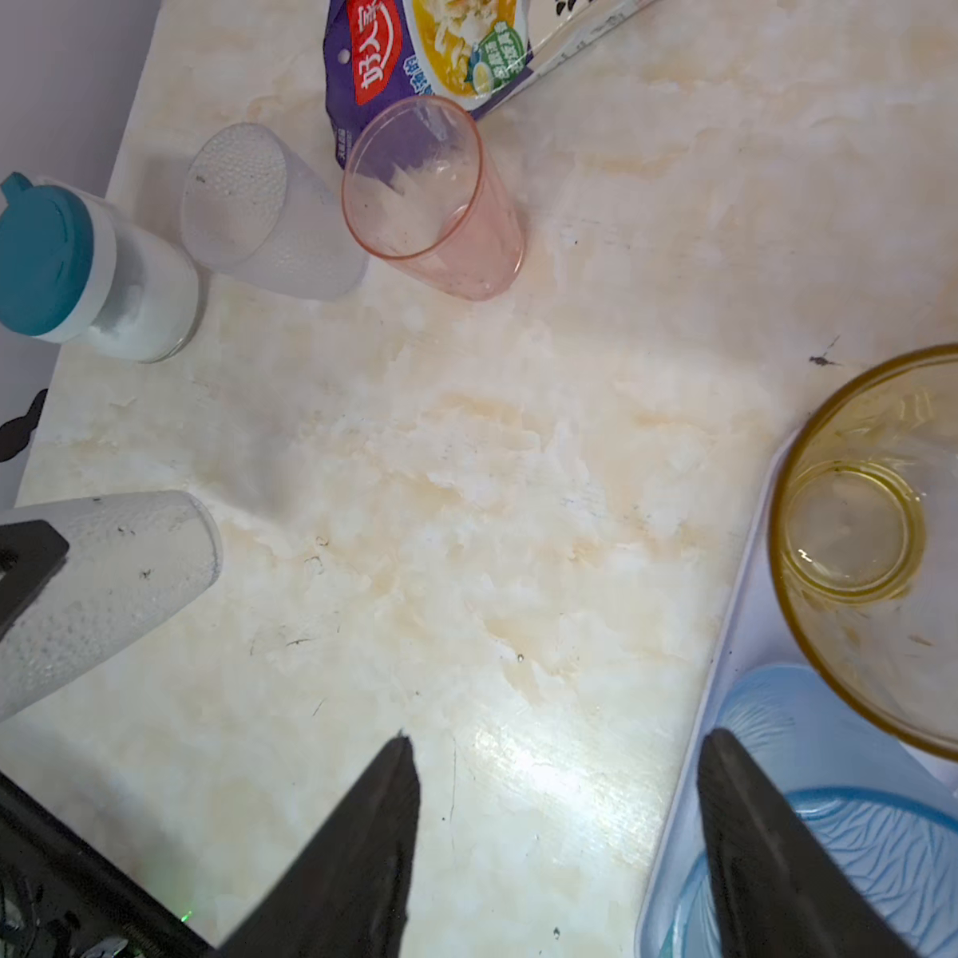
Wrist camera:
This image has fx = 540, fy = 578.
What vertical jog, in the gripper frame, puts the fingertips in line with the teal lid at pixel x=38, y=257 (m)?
0.043 m up.
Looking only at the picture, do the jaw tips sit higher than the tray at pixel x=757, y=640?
No.
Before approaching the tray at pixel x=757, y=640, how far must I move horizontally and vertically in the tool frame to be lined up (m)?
0.096 m to the right, then 0.098 m down.
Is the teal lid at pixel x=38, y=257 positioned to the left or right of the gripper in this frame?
Left.
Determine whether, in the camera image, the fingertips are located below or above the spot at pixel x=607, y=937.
Above.
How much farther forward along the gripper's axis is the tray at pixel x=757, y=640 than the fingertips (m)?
0.125 m.
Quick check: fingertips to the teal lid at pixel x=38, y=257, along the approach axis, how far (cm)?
26.8 cm.
